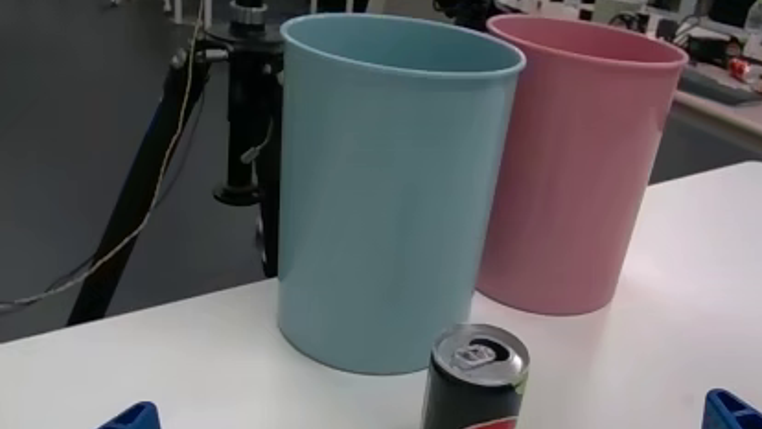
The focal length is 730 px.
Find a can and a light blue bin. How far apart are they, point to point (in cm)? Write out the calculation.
Can: pixel (470, 426), depth: about 36.9 cm
Light blue bin: pixel (387, 186), depth: about 44.9 cm
Difference across the image: about 13.4 cm
Depth difference = 44.9 - 36.9 = 8.0 cm
Distance = sqrt(difference across the image^2 + depth difference^2) = sqrt(13.4^2 + 8.0^2) = 15.6 cm
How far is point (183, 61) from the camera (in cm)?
85.0
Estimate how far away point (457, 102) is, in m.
0.433
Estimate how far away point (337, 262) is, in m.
0.477
